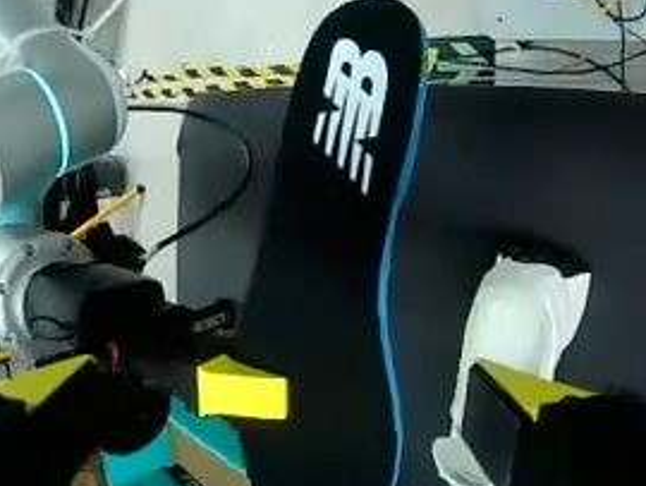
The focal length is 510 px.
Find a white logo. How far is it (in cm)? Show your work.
Pixel: (348, 128)
Endpoints: (340, 169), (360, 51)
Size in the image = √((360 − 340)² + (169 − 51)²) = 120 px
Actual size ≈ 4.8 cm
Distance = focal length × actual size ÷ size in the image = 510 × 4.8 ÷ 120 = 20.4 cm
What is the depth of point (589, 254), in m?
0.380
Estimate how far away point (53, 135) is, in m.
0.357
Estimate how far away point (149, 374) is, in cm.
24.0
